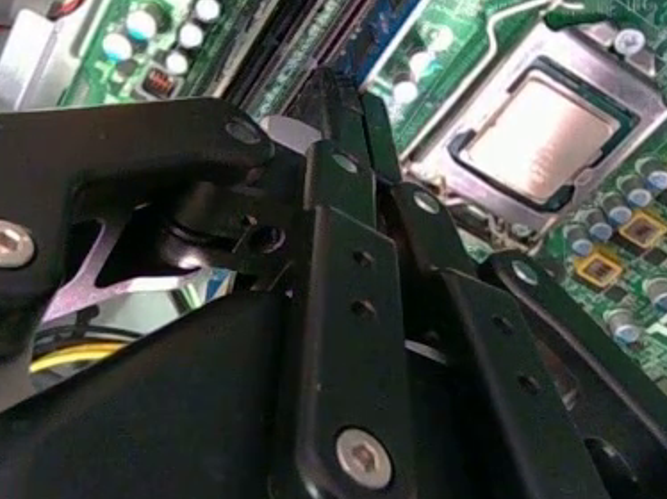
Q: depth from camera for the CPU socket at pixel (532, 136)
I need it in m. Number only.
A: 0.192
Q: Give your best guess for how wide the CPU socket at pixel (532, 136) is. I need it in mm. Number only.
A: 57
